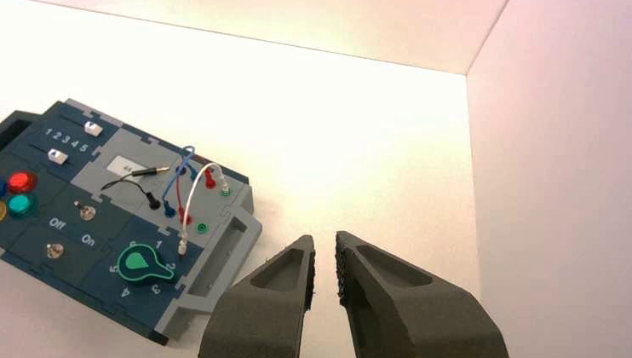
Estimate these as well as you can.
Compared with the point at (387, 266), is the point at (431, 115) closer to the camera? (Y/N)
N
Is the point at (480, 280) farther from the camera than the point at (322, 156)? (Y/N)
N
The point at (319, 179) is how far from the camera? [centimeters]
I'd estimate 58.3 centimeters.
